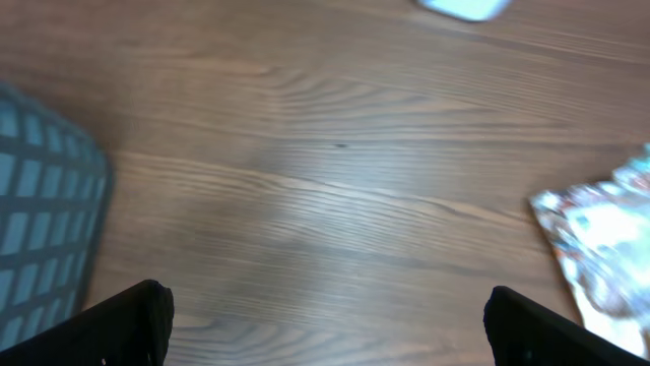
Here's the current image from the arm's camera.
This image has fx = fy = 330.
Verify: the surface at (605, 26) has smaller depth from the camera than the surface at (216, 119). no
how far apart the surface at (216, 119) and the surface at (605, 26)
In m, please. about 0.51 metres
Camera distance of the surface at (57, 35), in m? about 0.36 metres
